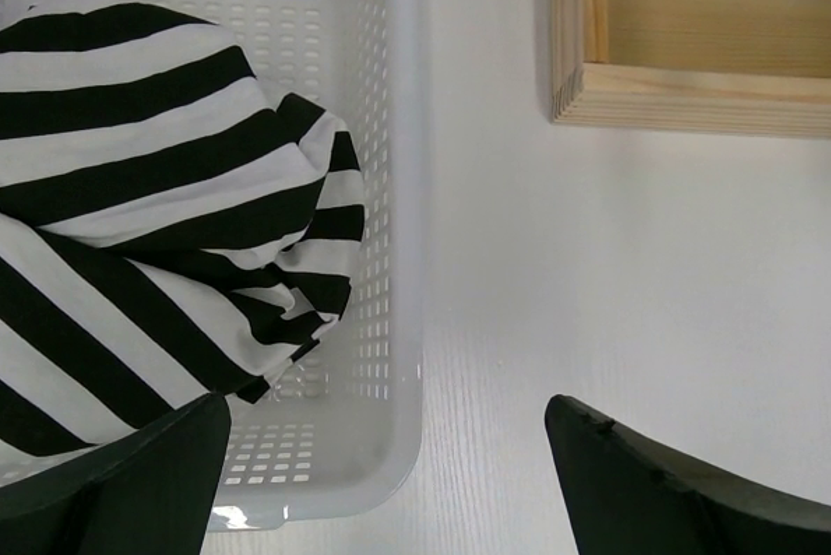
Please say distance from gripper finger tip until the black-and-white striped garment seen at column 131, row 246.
15.8cm from the fingertips.

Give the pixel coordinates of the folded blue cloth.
I can't spot any folded blue cloth.

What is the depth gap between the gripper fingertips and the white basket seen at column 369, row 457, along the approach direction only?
Still 4.0cm.

